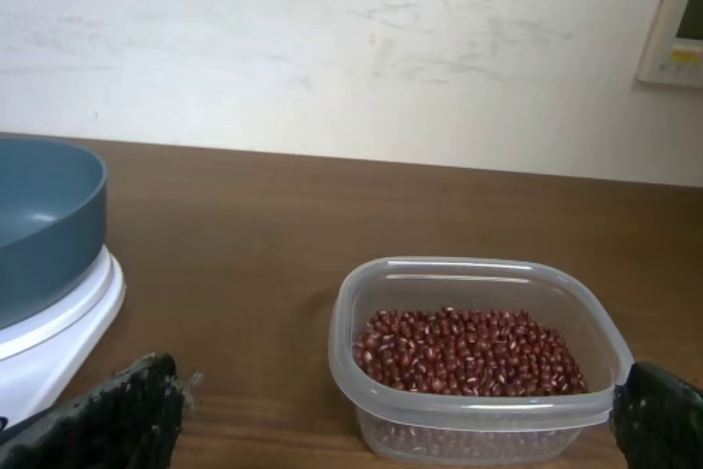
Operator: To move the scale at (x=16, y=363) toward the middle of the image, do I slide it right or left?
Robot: right
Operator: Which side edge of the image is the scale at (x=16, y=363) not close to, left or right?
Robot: right
